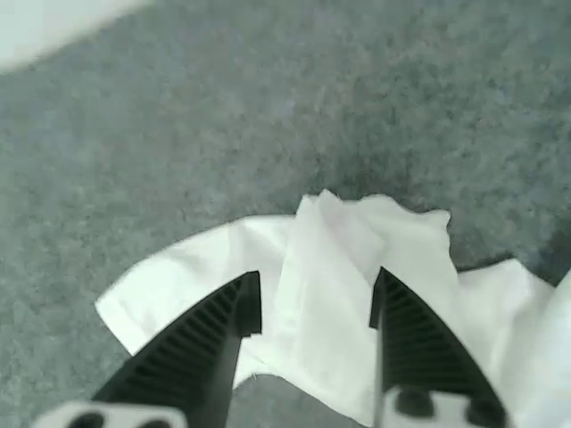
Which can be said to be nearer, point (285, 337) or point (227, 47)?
point (285, 337)

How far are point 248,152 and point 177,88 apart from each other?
0.084m

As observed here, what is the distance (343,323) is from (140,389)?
154mm

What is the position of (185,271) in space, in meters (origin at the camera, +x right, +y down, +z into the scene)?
(-0.063, 0.036, 0.257)

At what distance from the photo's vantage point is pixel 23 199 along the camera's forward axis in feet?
1.007

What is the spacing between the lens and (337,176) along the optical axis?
0.893 ft

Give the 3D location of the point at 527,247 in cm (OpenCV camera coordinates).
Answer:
(14.4, 2.0, 23.9)

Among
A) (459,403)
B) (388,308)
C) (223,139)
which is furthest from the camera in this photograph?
(223,139)

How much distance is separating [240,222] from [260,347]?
0.081 meters

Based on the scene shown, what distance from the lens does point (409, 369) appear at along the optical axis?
0.086 meters

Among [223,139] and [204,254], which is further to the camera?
[223,139]

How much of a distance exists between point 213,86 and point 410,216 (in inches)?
7.00

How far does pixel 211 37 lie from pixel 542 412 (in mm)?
335

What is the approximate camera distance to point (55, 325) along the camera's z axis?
0.892 feet

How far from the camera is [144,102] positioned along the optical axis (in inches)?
12.49

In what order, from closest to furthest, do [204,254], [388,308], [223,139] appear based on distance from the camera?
[388,308] < [204,254] < [223,139]

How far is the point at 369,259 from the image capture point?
236 mm

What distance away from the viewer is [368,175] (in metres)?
0.269

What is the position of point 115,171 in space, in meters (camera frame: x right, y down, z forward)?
(-0.126, -0.032, 0.302)

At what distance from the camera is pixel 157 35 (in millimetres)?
337

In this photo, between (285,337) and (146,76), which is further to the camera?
(146,76)

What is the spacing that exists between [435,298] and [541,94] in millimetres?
158

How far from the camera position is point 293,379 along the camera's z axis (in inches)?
8.74
